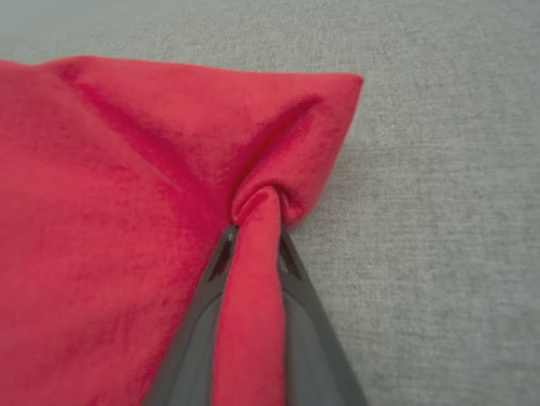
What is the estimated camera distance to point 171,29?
210 mm

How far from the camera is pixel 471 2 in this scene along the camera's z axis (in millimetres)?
171

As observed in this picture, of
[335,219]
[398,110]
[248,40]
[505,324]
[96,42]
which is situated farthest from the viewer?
[96,42]

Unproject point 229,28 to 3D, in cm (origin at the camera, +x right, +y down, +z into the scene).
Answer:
(-2.5, -10.6, 19.6)

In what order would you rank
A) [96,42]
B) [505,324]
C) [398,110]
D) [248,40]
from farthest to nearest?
[96,42] → [248,40] → [398,110] → [505,324]

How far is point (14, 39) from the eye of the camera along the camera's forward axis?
0.875ft

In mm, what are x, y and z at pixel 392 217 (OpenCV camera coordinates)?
(37, 5, 102)

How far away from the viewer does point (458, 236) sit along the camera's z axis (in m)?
0.096

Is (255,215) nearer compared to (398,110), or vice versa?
(255,215)

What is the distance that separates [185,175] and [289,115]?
0.114ft

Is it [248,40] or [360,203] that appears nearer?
[360,203]

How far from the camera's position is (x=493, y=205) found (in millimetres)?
100

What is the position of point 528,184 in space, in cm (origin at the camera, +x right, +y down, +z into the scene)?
(7.8, -0.6, 10.3)

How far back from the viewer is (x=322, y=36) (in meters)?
0.171

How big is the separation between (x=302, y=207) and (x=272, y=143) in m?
0.020

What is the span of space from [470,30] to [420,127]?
7.3cm

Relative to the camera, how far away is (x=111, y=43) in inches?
8.38

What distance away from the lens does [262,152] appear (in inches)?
3.62

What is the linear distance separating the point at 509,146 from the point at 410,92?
0.133 feet

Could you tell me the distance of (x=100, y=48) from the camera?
211 mm

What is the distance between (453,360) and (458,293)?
0.017m

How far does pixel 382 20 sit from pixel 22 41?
0.290 metres

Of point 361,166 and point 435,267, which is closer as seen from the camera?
point 435,267
